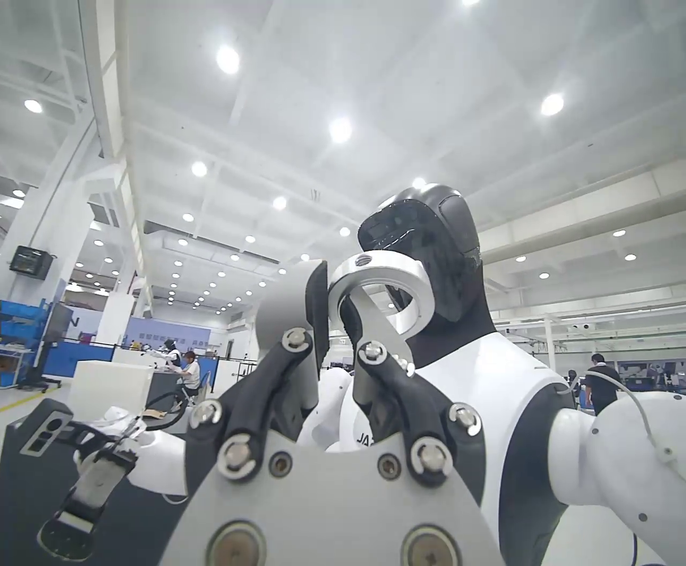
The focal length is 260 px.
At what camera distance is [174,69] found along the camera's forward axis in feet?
11.875

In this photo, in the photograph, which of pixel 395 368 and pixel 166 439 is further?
pixel 166 439

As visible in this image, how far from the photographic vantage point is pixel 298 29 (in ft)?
10.249

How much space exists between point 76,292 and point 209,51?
7058mm

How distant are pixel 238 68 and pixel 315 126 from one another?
1390 mm

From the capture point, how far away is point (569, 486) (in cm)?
22.0

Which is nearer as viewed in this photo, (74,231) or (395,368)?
(395,368)

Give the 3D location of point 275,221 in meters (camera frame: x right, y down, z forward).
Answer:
(-1.479, -1.655, 6.458)

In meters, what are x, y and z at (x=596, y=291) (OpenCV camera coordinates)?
(6.362, 0.101, 5.820)

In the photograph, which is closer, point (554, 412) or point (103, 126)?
point (554, 412)

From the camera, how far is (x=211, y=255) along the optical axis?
7.663 meters

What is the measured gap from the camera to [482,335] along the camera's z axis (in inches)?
14.79

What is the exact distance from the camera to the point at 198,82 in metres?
3.788

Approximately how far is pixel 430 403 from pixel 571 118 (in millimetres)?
5685

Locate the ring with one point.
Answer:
(397, 266)

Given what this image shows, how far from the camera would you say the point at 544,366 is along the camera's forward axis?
0.305 meters

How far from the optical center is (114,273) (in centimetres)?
700.0

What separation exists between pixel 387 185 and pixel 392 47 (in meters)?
2.315
